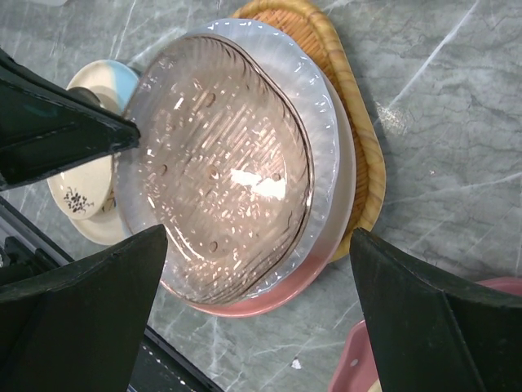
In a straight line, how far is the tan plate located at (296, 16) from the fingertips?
Approximately 16.1 centimeters.
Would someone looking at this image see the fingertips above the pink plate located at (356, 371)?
Yes.
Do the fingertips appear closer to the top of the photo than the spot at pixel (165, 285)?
Yes.
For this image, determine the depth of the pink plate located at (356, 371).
Approximately 22.0 centimeters.
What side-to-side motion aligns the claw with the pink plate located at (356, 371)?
6.7 centimeters right.
